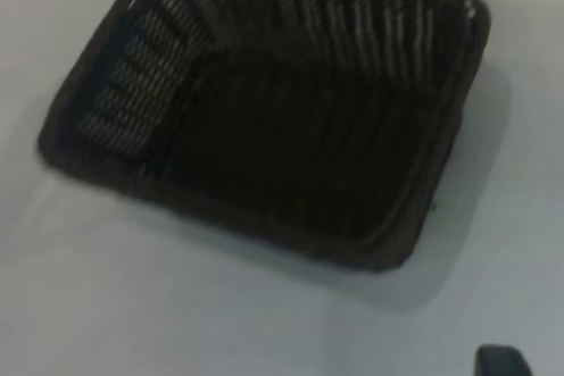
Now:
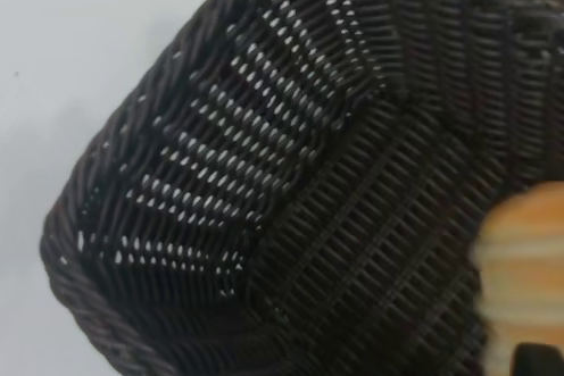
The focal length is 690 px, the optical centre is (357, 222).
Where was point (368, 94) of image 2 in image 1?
[210, 65]
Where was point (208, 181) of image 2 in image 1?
[124, 120]
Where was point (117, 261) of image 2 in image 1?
[83, 160]
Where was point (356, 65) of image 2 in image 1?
[198, 47]
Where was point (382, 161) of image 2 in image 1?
[228, 102]
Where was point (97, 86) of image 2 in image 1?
[34, 123]
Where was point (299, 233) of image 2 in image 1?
[188, 154]
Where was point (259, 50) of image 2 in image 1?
[140, 39]
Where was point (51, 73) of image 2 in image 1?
out of view
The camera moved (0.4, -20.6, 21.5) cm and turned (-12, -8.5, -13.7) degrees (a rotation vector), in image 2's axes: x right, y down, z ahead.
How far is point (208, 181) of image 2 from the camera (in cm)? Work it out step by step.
In image 1: (124, 120)
Lens distortion: small
Corrected for the turn = (124, 120) rotated by (12, 8.5, 13.7) degrees = (271, -70)
Disparity in y = -70 - 181 = -251 px
Pixels from centre = -70 - 222 = -292 px
Depth = (focal length · move down - pixels from centre · move ahead) / disparity = (690 · (-20.6) - (-292) · 21.5) / (-251) = (-14214 - (-6278)) / (-251) = -7936 / (-251) = 31.6 cm
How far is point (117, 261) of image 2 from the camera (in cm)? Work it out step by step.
In image 1: (83, 160)
Lens distortion: small
Corrected for the turn = (83, 160) rotated by (12, 8.5, 13.7) degrees = (224, -36)
Disparity in y = -36 - 261 = -297 px
Pixels from centre = -36 - 222 = -258 px
Depth = (focal length · move down - pixels from centre · move ahead) / disparity = (690 · (-20.6) - (-258) · 21.5) / (-297) = (-14214 - (-5547)) / (-297) = -8667 / (-297) = 29.2 cm
